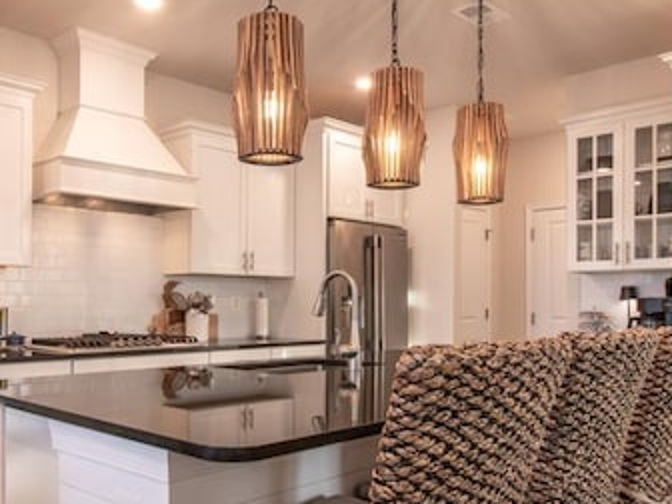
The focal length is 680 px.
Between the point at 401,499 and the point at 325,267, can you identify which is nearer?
the point at 401,499

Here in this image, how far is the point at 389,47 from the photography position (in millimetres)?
4536

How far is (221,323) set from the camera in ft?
16.7

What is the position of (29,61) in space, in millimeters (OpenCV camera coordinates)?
(-1896, -1178, 4084)

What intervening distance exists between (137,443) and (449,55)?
399 cm

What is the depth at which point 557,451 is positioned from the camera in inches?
55.7

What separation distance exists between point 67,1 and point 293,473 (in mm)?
3102

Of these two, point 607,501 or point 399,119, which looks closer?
point 607,501

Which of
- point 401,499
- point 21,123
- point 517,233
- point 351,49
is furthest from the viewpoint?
point 517,233

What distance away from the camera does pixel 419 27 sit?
428 cm

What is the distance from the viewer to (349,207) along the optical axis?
17.7 ft

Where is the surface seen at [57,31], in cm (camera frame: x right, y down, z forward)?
(-170, -134, 406)

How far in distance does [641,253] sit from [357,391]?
347cm

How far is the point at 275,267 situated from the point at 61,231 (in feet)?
5.50

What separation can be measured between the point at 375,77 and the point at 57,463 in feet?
5.29

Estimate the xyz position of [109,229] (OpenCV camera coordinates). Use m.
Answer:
(-1.52, -0.15, 4.40)

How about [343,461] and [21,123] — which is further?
[21,123]

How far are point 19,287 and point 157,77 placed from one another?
1.89 metres

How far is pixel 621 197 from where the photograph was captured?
4902 millimetres

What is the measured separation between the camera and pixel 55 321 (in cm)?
403

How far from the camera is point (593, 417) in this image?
4.78 feet

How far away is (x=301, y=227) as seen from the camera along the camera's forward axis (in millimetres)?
5348

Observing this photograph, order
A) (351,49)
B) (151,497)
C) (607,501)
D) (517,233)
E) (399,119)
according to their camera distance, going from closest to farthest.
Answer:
(151,497)
(607,501)
(399,119)
(351,49)
(517,233)
